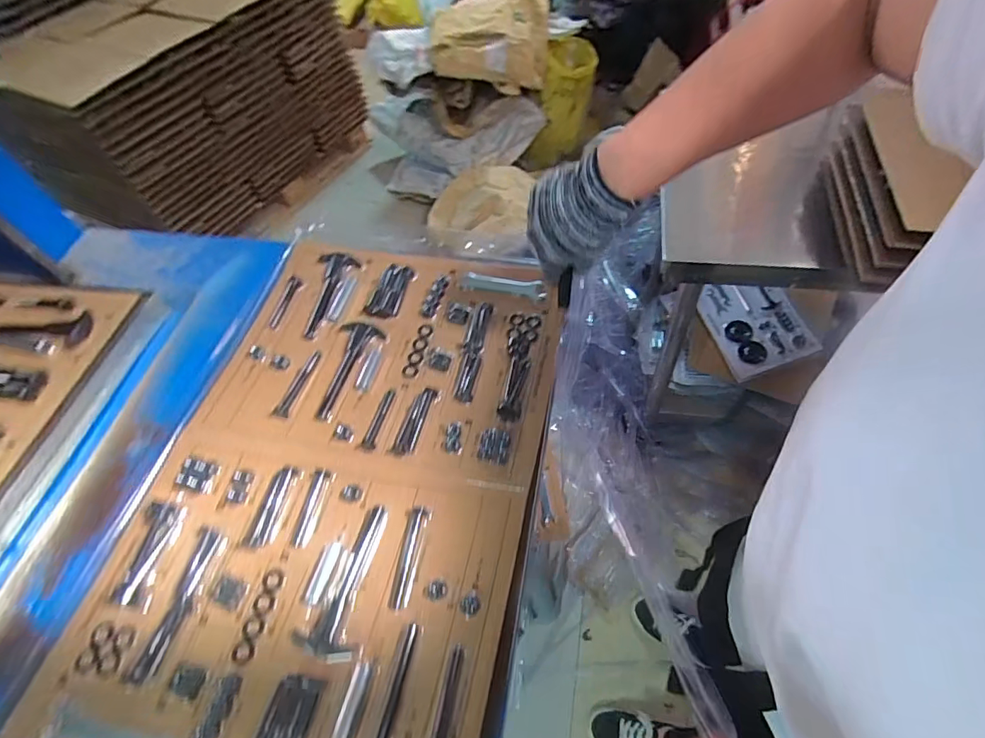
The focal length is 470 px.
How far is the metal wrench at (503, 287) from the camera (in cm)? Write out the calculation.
Edge pixels: (461, 281), (546, 292)
Physical span across the line of sight ≈ 10.9 cm
Apparent span = √((546 − 461)² + (292 − 281)²) = 86 px
Distance from the camera = focal length × physical span ÷ apparent span = 470 × 10.9 ÷ 86 = 59.6 cm
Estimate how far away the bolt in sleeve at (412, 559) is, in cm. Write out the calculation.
Edge pixels: (420, 506), (397, 611)
Physical span across the line of sight ≈ 10.1 cm
Apparent span = √((420 − 397)² + (611 − 506)²) = 107 px
Distance from the camera = focal length × physical span ÷ apparent span = 470 × 10.1 ÷ 107 = 44.4 cm
